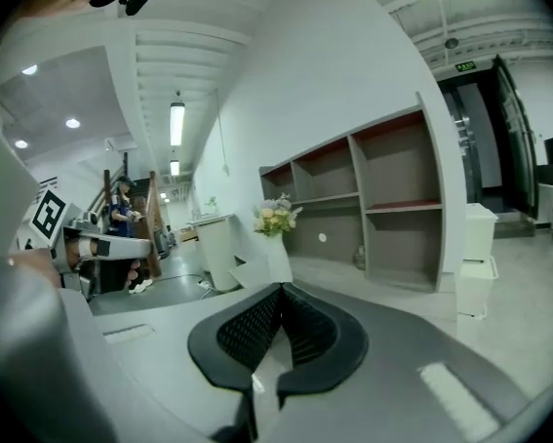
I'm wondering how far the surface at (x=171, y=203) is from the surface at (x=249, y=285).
roughly 4.841m
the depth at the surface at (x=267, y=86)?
roughly 0.809m
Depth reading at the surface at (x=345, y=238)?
roughly 0.674m
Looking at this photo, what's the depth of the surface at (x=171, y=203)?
roughly 4.146m
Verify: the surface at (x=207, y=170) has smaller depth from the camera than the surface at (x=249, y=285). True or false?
false
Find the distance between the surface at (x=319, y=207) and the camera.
roughly 0.751m
